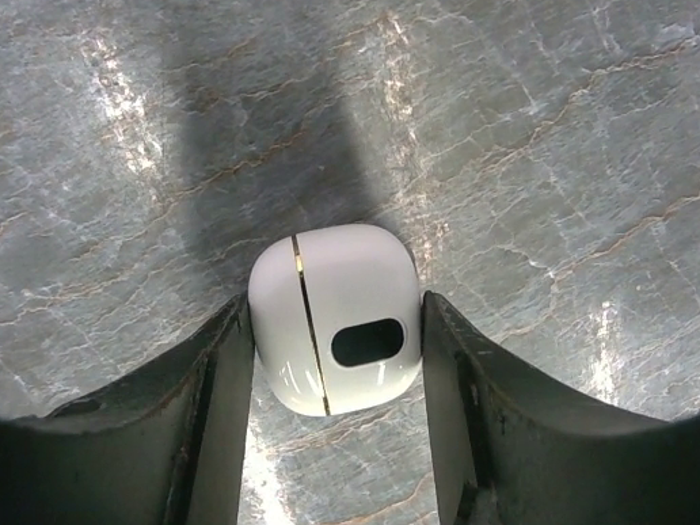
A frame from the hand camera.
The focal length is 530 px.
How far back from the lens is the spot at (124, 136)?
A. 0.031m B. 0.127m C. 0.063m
B
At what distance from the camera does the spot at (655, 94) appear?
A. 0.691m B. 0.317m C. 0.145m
C
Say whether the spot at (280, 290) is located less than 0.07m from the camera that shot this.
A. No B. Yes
A
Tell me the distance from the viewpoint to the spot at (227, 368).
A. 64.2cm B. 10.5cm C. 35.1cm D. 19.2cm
B
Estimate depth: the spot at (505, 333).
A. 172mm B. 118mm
A
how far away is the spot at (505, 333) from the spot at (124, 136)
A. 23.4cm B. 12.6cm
B
